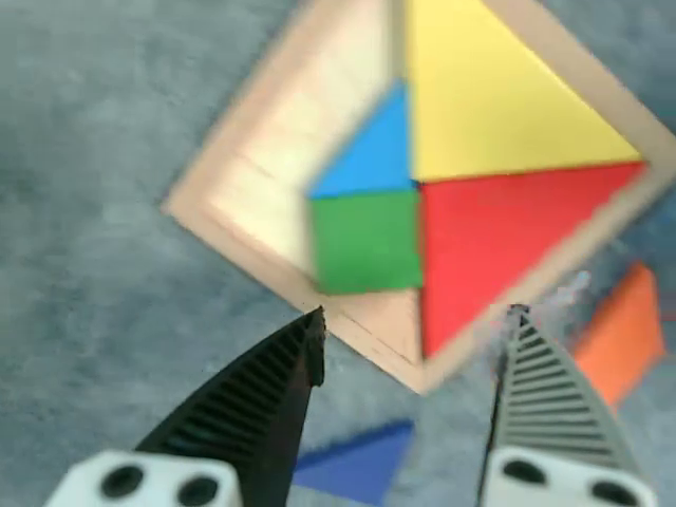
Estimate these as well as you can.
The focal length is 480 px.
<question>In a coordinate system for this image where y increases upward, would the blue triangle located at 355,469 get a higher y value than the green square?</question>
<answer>No.</answer>
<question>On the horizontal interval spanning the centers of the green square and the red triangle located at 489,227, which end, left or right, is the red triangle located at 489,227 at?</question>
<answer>Right.</answer>
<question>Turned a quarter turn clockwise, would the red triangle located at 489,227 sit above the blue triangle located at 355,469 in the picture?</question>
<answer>No.</answer>
